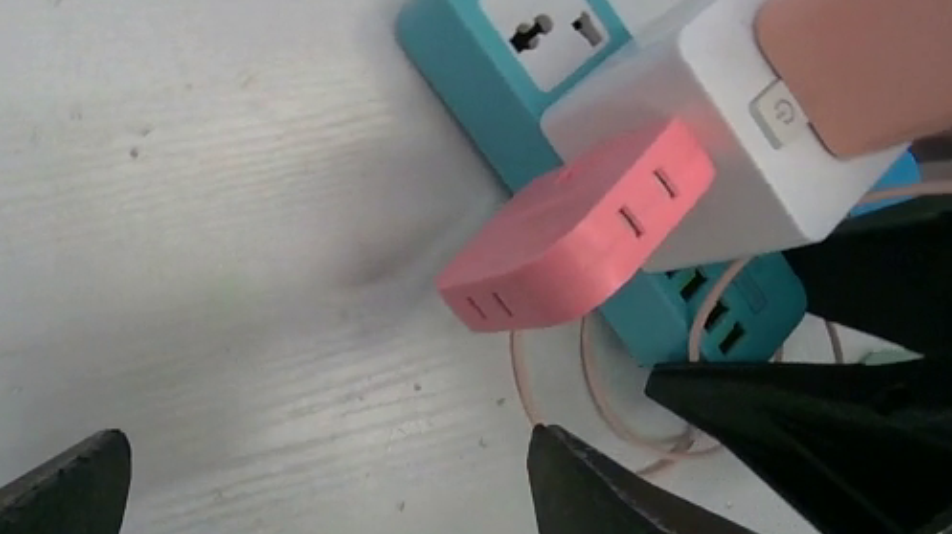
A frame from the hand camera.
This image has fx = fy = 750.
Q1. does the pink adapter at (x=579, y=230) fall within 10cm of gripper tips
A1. Yes

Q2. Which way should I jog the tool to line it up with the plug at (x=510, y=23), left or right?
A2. Right

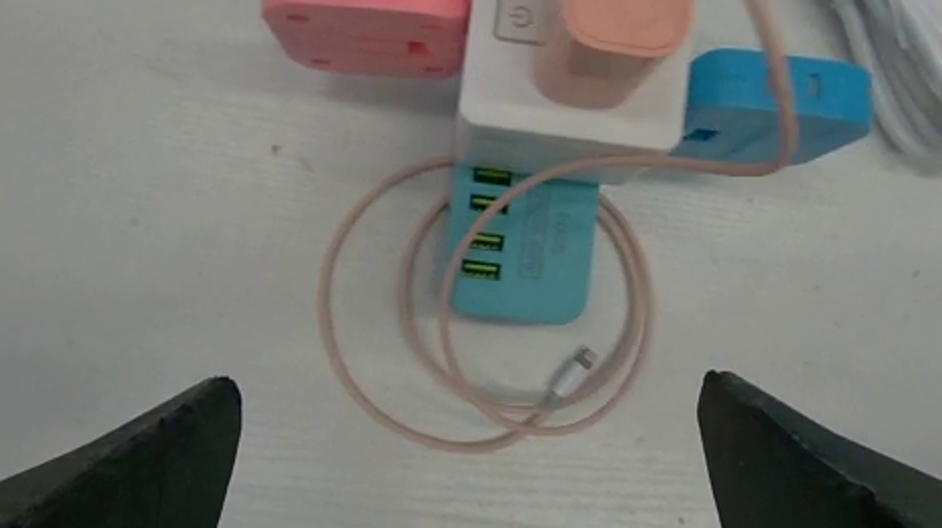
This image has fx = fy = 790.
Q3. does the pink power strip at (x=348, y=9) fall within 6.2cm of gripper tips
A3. No

